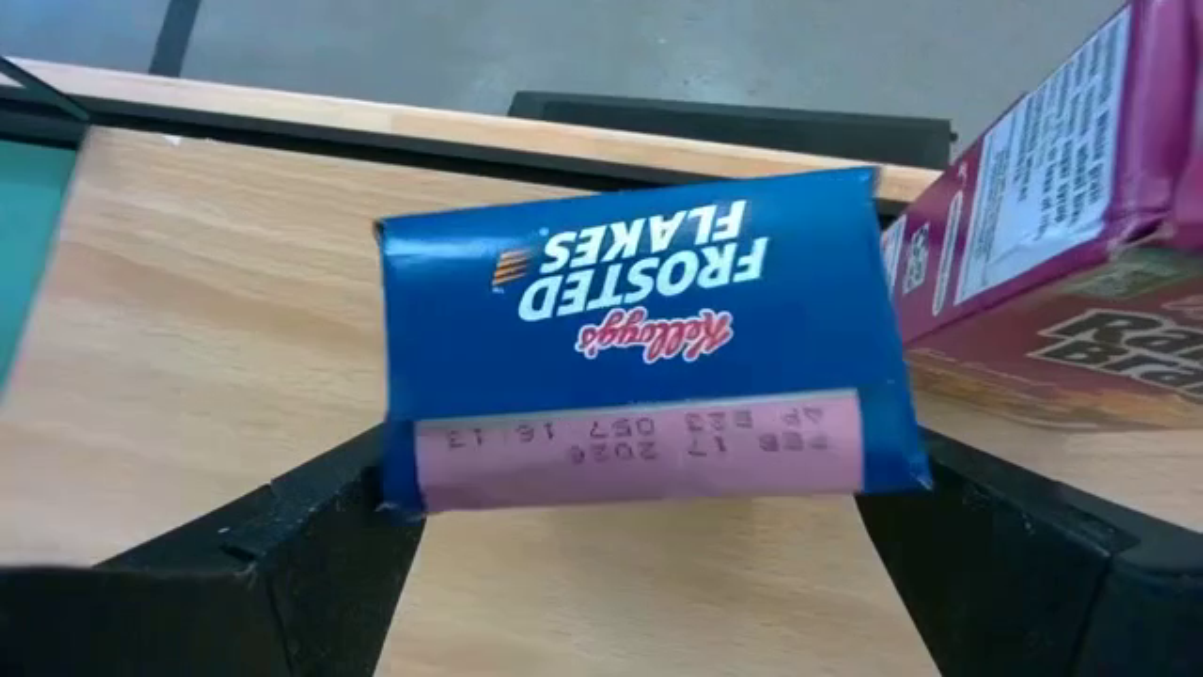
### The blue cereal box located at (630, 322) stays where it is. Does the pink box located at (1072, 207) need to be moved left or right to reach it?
left

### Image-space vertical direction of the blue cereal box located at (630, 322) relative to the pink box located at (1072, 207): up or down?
down

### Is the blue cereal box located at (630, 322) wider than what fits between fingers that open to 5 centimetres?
nope

